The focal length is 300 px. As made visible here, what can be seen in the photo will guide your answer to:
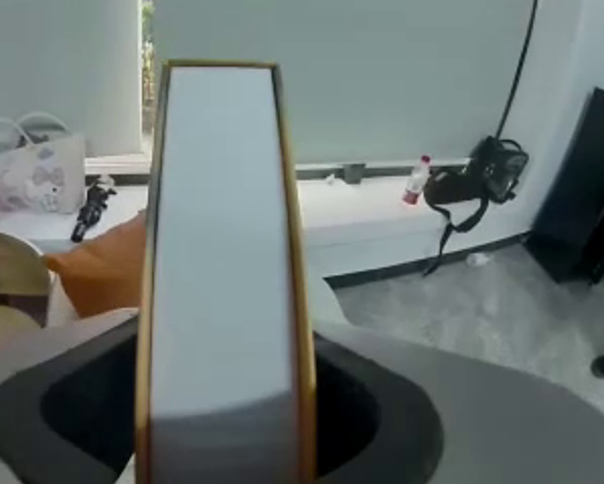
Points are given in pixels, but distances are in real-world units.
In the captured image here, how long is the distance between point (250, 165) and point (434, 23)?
1.264 m

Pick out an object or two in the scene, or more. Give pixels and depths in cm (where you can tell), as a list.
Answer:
- black cabinet (602, 187)
- book (215, 264): 8.0 cm

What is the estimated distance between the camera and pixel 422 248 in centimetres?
138.2

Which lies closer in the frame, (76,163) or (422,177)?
(76,163)

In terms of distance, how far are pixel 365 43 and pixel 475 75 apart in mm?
625

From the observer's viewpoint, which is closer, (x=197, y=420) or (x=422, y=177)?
(x=197, y=420)

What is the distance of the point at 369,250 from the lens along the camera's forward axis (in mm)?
1243

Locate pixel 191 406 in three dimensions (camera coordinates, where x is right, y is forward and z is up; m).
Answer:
(-0.025, 0.072, -0.042)

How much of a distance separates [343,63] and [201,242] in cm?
103.8

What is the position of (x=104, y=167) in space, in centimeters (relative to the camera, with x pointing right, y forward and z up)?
(-66.7, 87.7, 23.5)

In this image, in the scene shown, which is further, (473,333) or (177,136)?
(473,333)

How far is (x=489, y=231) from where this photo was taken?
155.7 centimetres

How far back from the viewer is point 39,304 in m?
0.541

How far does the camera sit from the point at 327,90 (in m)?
0.965

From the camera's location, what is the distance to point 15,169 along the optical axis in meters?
0.611

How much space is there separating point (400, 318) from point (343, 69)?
96.9 centimetres

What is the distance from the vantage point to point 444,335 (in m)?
1.262

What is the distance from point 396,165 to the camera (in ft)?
4.372
